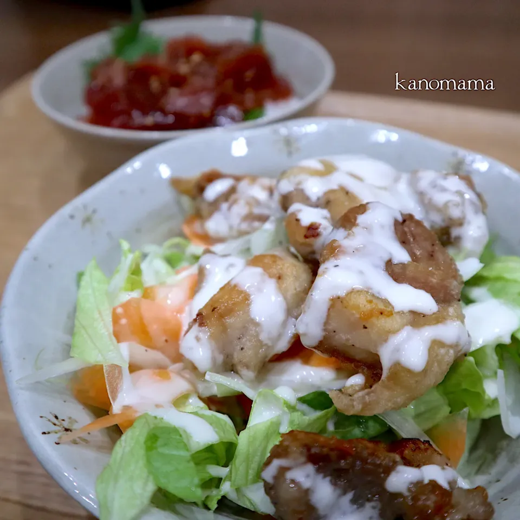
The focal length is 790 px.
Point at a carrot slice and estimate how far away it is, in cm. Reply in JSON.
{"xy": [101, 424], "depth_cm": 19.9}
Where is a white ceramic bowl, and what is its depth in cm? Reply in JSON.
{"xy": [277, 39], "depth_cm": 39.5}
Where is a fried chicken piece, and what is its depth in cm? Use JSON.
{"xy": [379, 319], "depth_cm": 19.3}
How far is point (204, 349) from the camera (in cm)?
20.6
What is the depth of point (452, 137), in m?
0.36
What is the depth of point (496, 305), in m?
0.23
